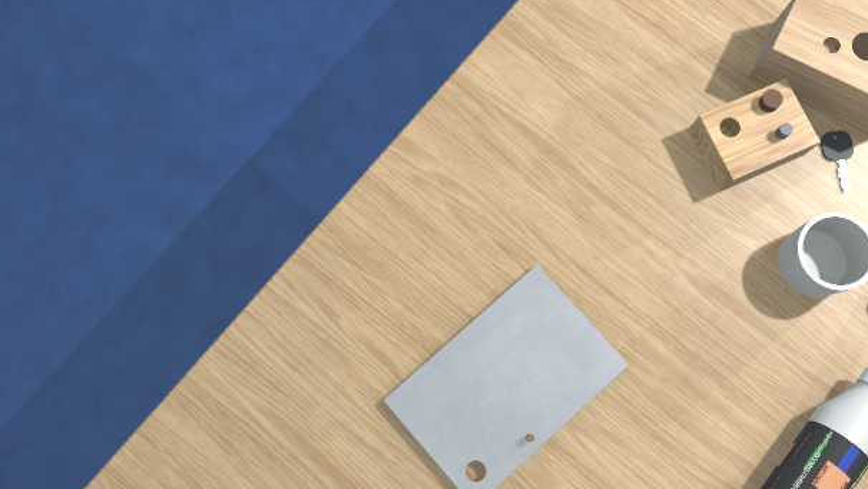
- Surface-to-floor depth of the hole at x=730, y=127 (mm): 24
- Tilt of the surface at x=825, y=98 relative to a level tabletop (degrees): 90
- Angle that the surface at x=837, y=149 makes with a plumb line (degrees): 90
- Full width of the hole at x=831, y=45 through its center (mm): 14
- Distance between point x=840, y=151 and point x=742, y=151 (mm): 104
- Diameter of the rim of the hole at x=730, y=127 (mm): 17
